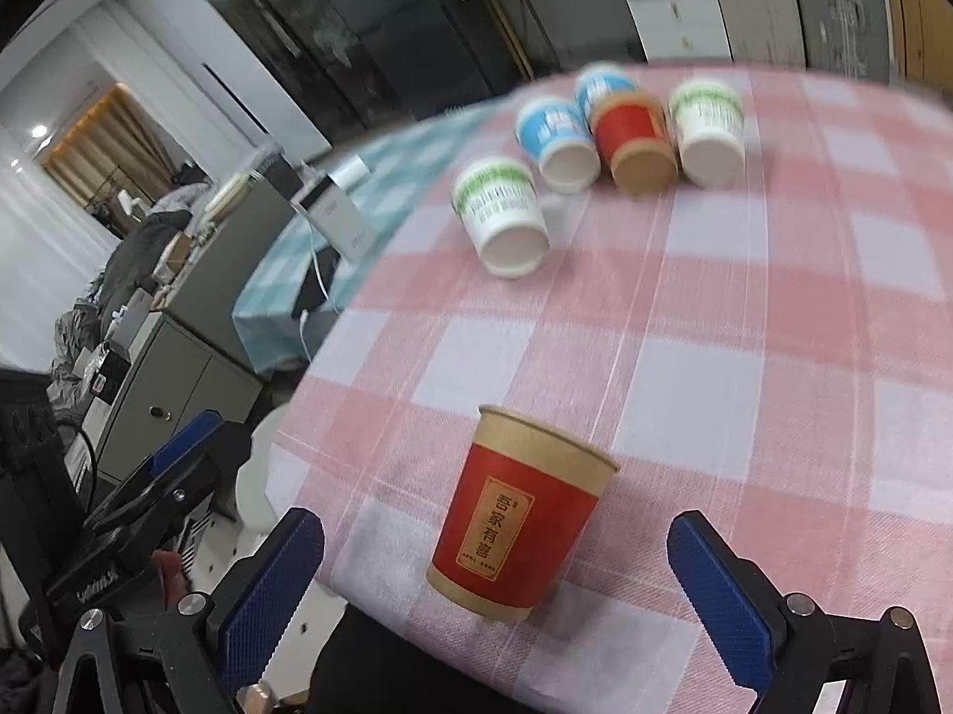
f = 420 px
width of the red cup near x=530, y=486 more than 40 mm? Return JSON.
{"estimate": true}
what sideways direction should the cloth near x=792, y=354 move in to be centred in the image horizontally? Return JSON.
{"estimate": "left"}
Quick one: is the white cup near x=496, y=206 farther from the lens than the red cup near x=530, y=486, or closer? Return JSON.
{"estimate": "farther"}
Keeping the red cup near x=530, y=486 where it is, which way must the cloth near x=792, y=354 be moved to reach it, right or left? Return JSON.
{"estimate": "left"}
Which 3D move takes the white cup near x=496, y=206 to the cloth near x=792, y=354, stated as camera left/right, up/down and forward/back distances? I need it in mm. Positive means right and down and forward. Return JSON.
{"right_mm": 172, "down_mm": 115, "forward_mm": -85}
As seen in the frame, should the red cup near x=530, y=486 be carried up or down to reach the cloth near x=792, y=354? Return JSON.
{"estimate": "up"}
